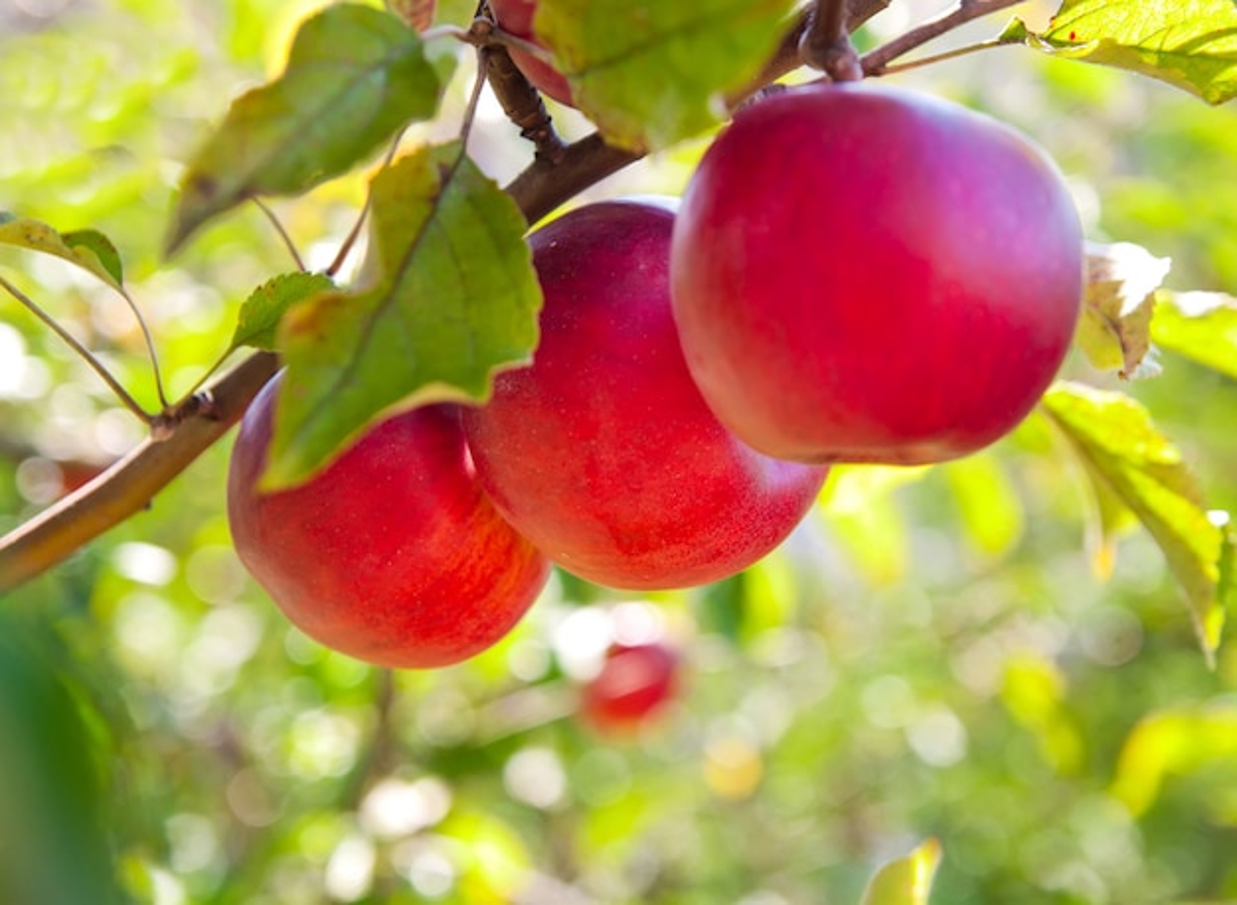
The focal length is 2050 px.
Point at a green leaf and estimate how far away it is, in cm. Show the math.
Position in the image: (408, 313)
Edge pixels: (269, 487), (502, 194)
Size in pixels = √((502 - 269)² + (487 - 194)²) = 374 px
True size ≈ 6.2 cm
Depth = focal length × true size / size in pixels = 2050 × 6.2 / 374 = 34.0 cm
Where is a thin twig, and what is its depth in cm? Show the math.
Position in the image: (362, 214)
Edge pixels: (330, 275), (404, 129)
Size in pixels = √((404 - 330)² + (275 - 129)²) = 164 px
True size ≈ 3.6 cm
Depth = focal length × true size / size in pixels = 2050 × 3.6 / 164 = 45.0 cm
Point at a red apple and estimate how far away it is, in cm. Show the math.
Position in the image: (874, 275)
Edge pixels: (672, 267), (1079, 287)
Size in pixels = √((1079 - 672)² + (287 - 267)²) = 407 px
True size ≈ 6.8 cm
Depth = focal length × true size / size in pixels = 2050 × 6.8 / 407 = 34.3 cm
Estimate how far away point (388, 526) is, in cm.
43.1
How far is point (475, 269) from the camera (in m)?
0.349
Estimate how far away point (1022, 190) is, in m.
0.344
